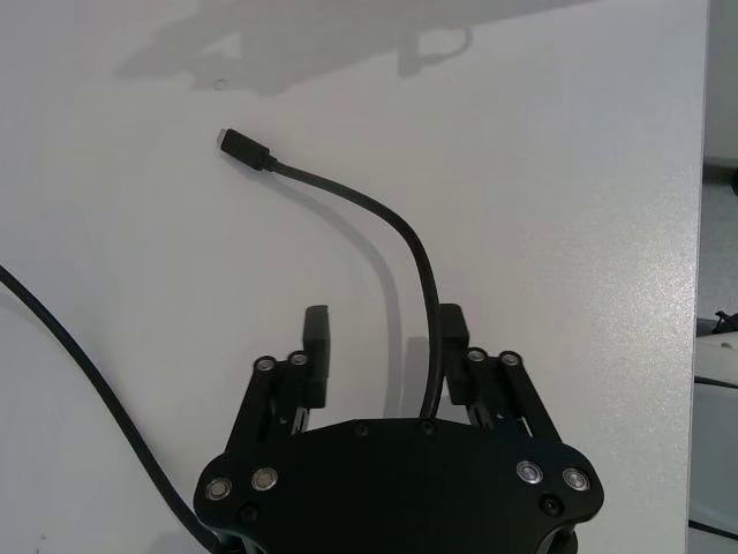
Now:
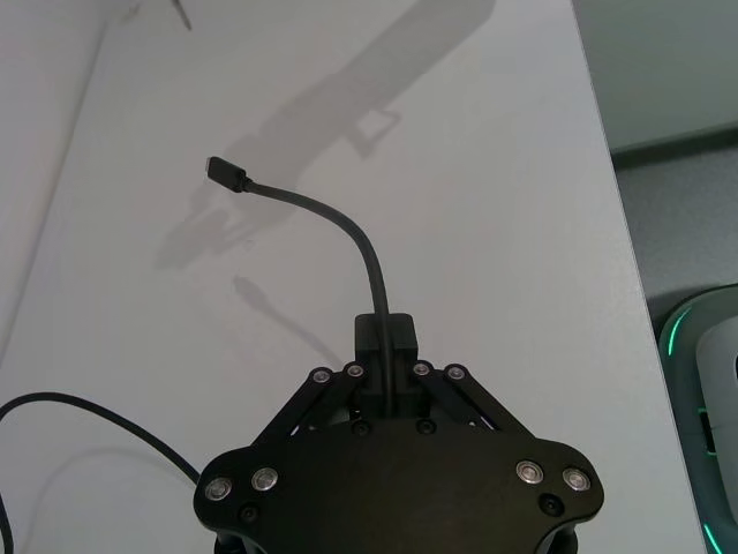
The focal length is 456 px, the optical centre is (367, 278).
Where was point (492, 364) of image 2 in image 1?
[501, 311]
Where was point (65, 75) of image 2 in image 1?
out of view
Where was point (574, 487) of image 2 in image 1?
on the gripper
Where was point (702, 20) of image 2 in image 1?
out of view
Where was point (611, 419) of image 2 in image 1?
[622, 413]
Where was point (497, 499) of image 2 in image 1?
on the gripper
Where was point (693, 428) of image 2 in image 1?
hidden
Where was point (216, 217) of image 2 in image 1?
[206, 45]
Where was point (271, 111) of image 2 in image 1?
out of view
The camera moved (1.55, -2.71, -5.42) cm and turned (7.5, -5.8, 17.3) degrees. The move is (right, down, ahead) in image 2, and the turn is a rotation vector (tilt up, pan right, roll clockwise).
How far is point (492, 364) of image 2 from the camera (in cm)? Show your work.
Same point in image 1: (501, 311)
Lens distortion: small
With the camera's turn undone = (501, 311) rotated by (-7.5, 5.8, -17.3) degrees = (567, 322)
Parallax in x = 567 - 492 = 75 px
Pixels from centre = 567 - 367 = 200 px
Depth = (focal length · move right - pixels from centre · move ahead) / parallax = (456 · 1.55 - 200 · (-5.42)) / 75 = (706.8 - (-1084)) / 75 = 1790.8 / 75 = 23.9 cm
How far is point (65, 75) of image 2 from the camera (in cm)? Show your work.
Same point in image 1: out of view, so can't triangulate
Depth by eye ≈ 56.7 cm
